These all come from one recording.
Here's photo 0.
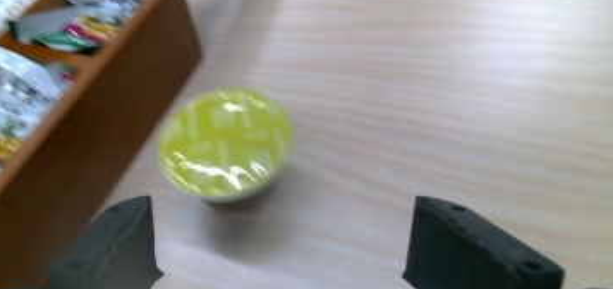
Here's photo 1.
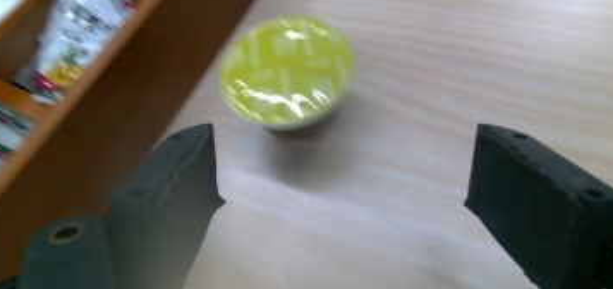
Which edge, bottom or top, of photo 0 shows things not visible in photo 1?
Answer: Top.
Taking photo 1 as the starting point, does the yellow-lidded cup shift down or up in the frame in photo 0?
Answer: Down.
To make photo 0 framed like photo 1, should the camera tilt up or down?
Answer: Down.
